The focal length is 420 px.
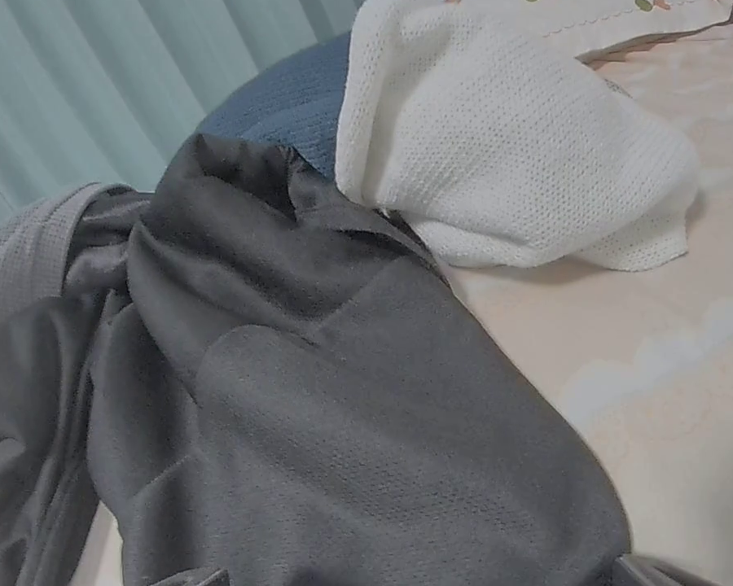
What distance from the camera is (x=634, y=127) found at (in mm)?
133

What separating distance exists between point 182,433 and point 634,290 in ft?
0.563

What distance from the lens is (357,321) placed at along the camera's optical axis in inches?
5.54

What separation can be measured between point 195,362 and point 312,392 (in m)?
0.045

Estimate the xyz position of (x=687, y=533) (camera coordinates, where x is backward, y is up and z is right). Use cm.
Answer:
(-6.9, -5.2, 7.2)

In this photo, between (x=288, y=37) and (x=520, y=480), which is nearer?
(x=520, y=480)

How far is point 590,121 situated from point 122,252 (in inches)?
9.01

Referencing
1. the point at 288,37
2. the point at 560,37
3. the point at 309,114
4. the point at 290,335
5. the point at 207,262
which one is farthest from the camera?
the point at 288,37

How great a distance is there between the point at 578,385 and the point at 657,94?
0.957ft

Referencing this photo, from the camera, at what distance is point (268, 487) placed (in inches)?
4.49

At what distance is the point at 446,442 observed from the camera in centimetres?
10.3

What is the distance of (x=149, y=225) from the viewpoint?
0.184 m

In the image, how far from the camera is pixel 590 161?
132mm

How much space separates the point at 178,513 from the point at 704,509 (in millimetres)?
147

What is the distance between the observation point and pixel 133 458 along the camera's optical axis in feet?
0.424

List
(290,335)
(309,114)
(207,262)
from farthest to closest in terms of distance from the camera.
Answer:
(309,114)
(207,262)
(290,335)

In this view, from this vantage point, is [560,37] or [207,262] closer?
[207,262]

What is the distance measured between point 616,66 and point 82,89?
1.441 metres

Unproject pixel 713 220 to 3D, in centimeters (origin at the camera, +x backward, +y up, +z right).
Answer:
(-14.5, 3.6, 14.5)

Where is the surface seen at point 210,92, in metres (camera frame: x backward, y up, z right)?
(-1.224, 0.617, -0.478)

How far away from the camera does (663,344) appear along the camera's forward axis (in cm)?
11.3

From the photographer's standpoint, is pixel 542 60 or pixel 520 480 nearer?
pixel 520 480

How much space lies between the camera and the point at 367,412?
0.368 feet
